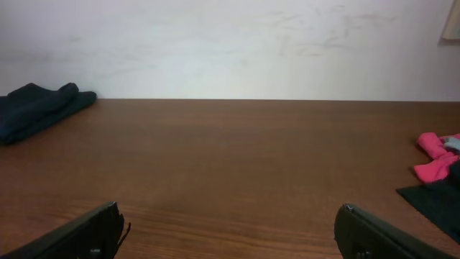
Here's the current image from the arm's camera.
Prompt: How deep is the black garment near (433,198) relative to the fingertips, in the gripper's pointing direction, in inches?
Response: 6.4

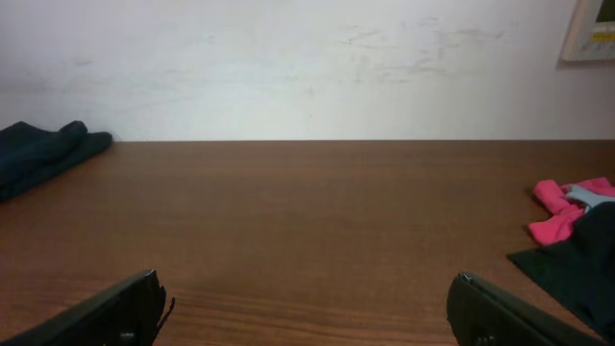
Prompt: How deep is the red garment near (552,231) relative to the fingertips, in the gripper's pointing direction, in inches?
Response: 8.3

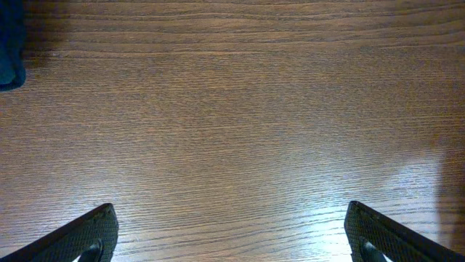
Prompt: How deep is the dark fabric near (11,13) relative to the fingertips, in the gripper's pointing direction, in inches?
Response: 3.4

